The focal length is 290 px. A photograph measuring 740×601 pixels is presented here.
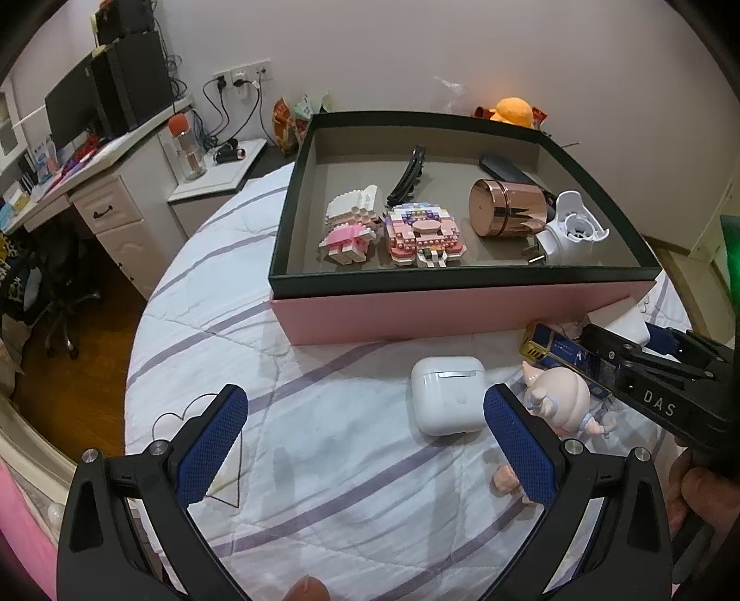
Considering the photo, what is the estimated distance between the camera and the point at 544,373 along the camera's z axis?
0.127m

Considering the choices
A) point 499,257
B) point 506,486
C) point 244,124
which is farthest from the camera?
point 244,124

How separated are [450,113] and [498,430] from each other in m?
1.066

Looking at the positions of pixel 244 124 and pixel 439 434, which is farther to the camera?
pixel 244 124

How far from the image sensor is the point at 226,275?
0.196 meters

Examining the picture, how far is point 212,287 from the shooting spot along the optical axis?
19.0cm

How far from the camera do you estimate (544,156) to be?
0.262 metres

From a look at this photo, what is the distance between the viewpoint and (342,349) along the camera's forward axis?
0.163 metres

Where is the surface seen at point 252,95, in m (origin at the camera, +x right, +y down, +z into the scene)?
(-0.429, -0.809, 0.820)

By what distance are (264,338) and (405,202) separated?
164 mm

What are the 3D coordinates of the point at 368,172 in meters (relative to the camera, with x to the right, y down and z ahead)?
(0.005, -0.135, 0.270)

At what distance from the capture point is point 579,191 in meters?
0.217

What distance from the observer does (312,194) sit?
244 mm

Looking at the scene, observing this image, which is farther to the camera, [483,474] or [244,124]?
[244,124]

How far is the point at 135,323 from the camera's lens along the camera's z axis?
1.017 meters

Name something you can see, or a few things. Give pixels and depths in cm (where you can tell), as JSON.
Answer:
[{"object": "rose-gold cylinder", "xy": [502, 208], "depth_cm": 17.9}, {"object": "black clip", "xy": [407, 173], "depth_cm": 23.6}, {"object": "dark-rimmed box", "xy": [463, 277], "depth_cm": 12.7}, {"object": "desk", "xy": [107, 203]}, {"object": "white holder", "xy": [576, 229], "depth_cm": 17.4}, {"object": "white earbud case", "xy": [447, 400], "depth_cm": 12.7}]

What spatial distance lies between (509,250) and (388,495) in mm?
195

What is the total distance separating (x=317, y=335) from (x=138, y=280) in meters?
1.183
